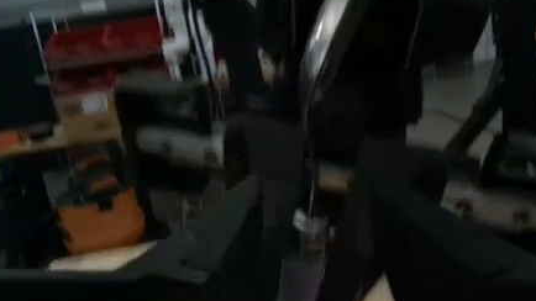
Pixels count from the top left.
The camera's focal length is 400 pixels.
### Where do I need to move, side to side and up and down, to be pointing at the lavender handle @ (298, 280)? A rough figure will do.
Left 7 mm / down 25 mm.

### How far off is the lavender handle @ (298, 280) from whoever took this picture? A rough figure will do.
115 mm.

